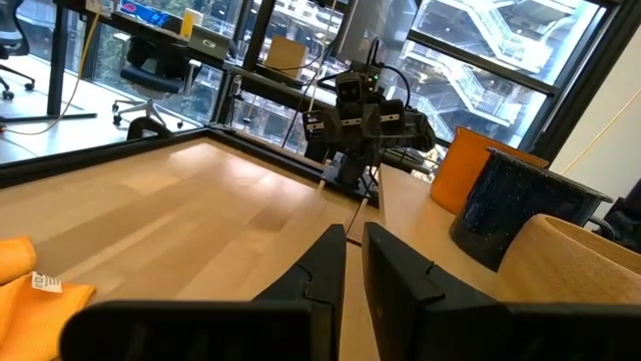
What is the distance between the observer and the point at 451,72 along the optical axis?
3201 mm

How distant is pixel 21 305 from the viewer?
237 millimetres

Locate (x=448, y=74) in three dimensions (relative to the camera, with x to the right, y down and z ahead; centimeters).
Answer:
(124.1, -108.0, 321.2)

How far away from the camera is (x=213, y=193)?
54.6 cm

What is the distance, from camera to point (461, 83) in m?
3.21

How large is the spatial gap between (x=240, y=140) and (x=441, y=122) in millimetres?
2922

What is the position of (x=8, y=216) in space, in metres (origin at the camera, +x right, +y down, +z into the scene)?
(-0.326, 0.034, 0.333)

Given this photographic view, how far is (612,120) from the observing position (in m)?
2.64

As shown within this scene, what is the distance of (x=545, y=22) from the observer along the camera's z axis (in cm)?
289.8

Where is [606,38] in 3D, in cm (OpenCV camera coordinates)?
(53.9, -27.5, 61.2)

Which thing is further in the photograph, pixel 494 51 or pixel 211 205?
pixel 494 51

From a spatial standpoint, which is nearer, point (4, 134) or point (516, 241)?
point (516, 241)

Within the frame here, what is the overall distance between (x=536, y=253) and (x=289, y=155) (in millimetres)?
737

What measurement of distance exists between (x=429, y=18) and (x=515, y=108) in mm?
1228

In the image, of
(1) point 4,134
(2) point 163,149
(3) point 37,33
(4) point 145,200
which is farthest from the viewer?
(3) point 37,33

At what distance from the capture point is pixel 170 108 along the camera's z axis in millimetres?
3365

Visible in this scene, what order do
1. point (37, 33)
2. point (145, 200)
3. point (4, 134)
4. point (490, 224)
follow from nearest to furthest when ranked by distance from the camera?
point (490, 224), point (145, 200), point (4, 134), point (37, 33)

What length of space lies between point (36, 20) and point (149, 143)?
342.1cm

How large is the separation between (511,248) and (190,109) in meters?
3.56

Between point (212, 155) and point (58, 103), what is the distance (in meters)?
2.40

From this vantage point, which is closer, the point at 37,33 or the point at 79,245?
the point at 79,245

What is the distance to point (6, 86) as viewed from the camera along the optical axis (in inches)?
95.05

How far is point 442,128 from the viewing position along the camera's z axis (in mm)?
3357
